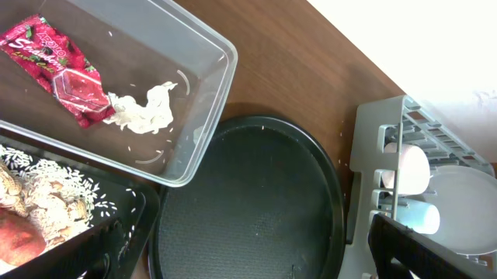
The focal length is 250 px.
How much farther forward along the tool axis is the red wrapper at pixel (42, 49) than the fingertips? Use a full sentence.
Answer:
The forward offset of the red wrapper at pixel (42, 49) from the gripper's fingertips along the gripper's axis is 22.3 centimetres.
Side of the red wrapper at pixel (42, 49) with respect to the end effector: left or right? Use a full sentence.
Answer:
Horizontally, the red wrapper at pixel (42, 49) is offset from the gripper to the left.
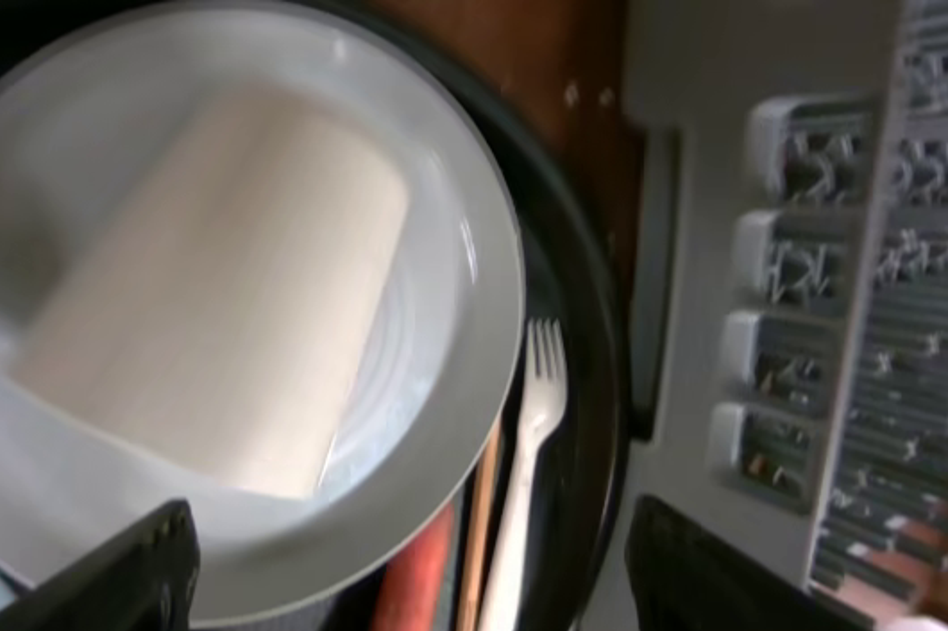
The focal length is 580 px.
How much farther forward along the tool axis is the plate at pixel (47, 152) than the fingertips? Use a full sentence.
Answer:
The forward offset of the plate at pixel (47, 152) from the gripper's fingertips along the gripper's axis is 8.1 centimetres.
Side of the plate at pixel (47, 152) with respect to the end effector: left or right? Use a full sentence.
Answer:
Horizontally, the plate at pixel (47, 152) is offset from the gripper to the left.
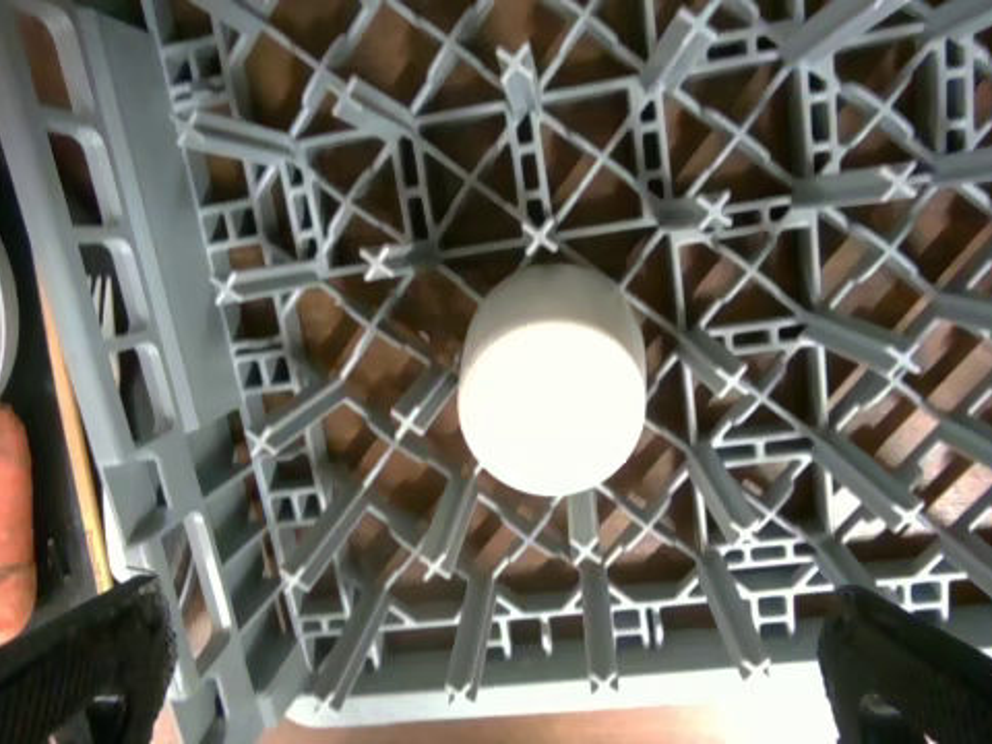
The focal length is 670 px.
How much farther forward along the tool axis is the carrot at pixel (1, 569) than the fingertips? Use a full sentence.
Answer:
The forward offset of the carrot at pixel (1, 569) from the gripper's fingertips along the gripper's axis is 19.1 centimetres.
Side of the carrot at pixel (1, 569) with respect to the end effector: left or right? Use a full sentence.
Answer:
Horizontally, the carrot at pixel (1, 569) is offset from the gripper to the left.
